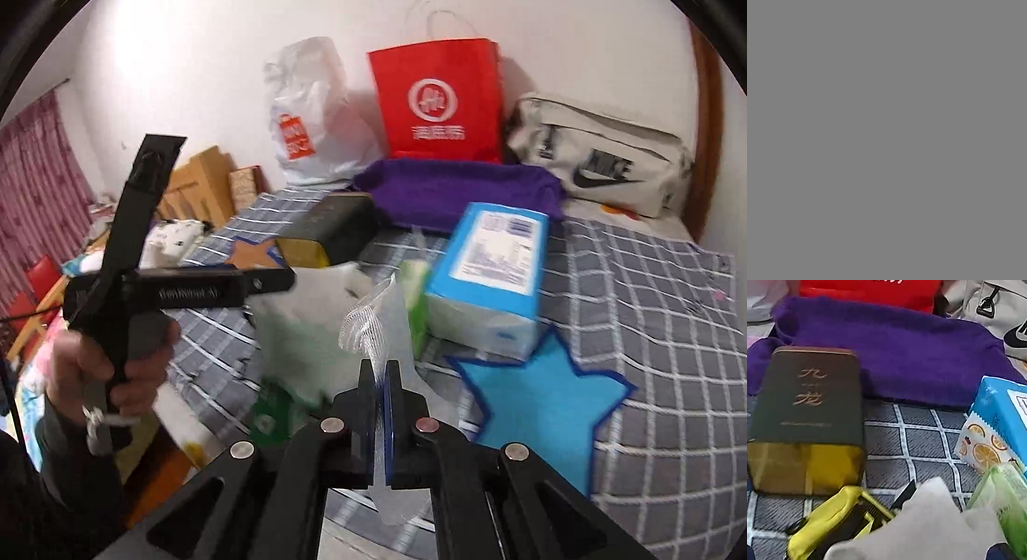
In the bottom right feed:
the depth at the point at (768, 462)? Answer in mm. Spell it out. Answer: One hundred sixty-nine millimetres
the depth at the small green tissue pack at (1019, 510)? Answer in mm. Spell it out. Answer: One hundred sixty-eight millimetres
the depth at the purple towel at (899, 357)? Answer in mm. Spell it out. Answer: Three hundred seventy-nine millimetres
the depth at the dark tin box at (807, 417)? Answer in mm. Spell it out. Answer: One hundred seventy-six millimetres
